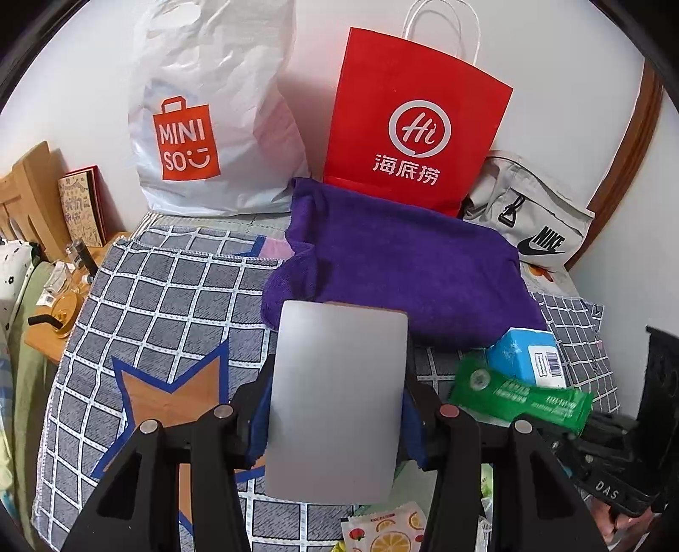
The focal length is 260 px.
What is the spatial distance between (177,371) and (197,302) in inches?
3.04

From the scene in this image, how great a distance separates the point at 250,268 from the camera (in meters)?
0.288

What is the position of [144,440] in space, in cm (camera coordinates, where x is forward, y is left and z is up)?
(5.5, 5.9, -4.5)

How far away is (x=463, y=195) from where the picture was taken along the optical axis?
35.3 centimetres

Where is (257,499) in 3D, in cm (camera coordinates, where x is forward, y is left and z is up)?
(15.2, 6.1, -16.1)

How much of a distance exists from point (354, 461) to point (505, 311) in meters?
0.333

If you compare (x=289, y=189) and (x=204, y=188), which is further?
(x=289, y=189)

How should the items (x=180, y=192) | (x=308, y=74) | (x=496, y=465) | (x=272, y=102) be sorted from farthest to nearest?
(x=308, y=74)
(x=180, y=192)
(x=272, y=102)
(x=496, y=465)

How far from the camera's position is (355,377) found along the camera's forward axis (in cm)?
8.8

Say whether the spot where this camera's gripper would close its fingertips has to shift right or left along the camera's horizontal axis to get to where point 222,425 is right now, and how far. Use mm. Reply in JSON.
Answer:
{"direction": "left", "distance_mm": 35}

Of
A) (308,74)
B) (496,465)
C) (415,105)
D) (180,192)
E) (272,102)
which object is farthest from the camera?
(308,74)

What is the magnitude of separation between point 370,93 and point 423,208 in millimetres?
191

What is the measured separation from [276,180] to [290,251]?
9.4cm

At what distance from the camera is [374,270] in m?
0.318

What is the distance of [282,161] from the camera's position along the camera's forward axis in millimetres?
285

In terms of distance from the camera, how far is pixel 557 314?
354mm

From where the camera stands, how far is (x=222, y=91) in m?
0.174

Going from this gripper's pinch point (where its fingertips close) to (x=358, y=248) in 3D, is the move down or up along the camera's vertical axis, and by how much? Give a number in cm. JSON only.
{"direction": "up", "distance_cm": 9.6}

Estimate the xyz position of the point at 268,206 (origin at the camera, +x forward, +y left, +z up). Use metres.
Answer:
(0.320, 0.087, 0.116)

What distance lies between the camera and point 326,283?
0.290 metres

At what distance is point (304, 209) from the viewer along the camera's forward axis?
12.50 inches

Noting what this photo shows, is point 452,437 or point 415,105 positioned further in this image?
point 415,105

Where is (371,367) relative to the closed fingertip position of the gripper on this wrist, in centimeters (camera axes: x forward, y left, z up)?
(-4.1, -1.3, 0.9)

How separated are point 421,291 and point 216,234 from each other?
269 millimetres

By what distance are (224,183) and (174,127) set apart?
0.309 feet

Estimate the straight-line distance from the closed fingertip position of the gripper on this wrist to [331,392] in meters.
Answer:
0.045
